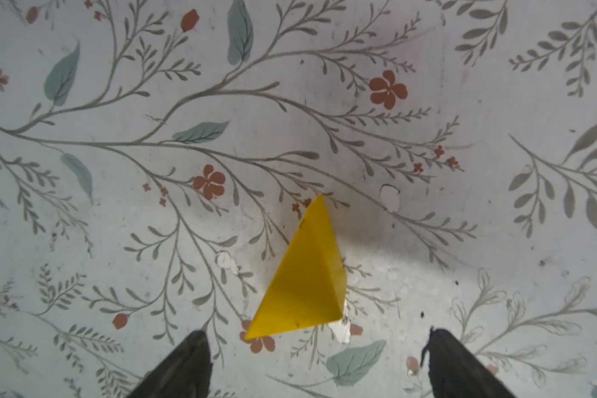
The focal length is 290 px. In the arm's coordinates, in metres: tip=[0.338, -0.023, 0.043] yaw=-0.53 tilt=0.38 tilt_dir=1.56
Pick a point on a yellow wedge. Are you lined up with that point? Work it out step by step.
Yellow wedge: pixel (302, 302)
Spot straight below the gripper: (327, 326)
Offset right in the image ≈ -0.010 m
Offset up in the image ≈ 0.008 m
Image right, in the arm's axes = (cos(yaw), sin(yaw)) = (cos(-0.53), sin(-0.53)) = (0.863, -0.506)
Image up, in the arm's axes = (-sin(yaw), cos(yaw)) = (0.506, 0.863)
Move = offset right × image right + offset up × image up = -0.010 × (0.863, -0.506) + 0.008 × (0.506, 0.863) = (-0.005, 0.012) m
Target = tip + move = (0.338, -0.023) + (-0.005, 0.012) = (0.333, -0.011) m
Length of the move = √((-0.005)² + 0.012²) = 0.013 m
Lined up (within 0.02 m)? 0.013 < 0.02, so yes
